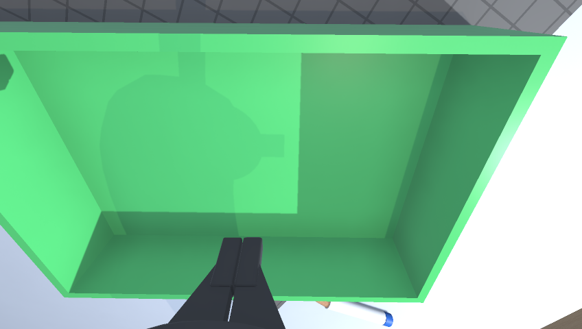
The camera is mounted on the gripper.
Question: Estimate, in the real 3D scene, the distance from the bin @ (254,150) to the marker @ (359,312). Use inches. Roughly is fine.
Answer: 10 inches

Question: Give me the range from the camera to the marker @ (359,312). Use inches. Roughly is fine.
Answer: 12 inches

Question: Pixel (563,239) — depth, in inches? Roughly is fine.
Answer: 10 inches

